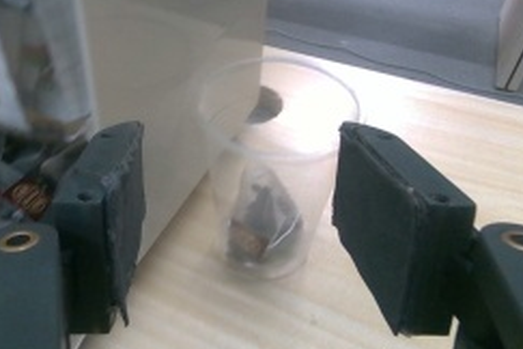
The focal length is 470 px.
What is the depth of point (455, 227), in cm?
6.8
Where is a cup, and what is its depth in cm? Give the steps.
Pixel: (276, 104)
Edges: (272, 58), (300, 265)
Size in the image = sqrt((300 - 272)^2 + (265 - 58)^2) = 209 px
True size ≈ 10.4 cm
Distance from the camera = focal length * true size / size in the image = 470 * 10.4 / 209 = 23.4 cm
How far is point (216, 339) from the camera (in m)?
0.213
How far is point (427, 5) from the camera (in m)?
1.804
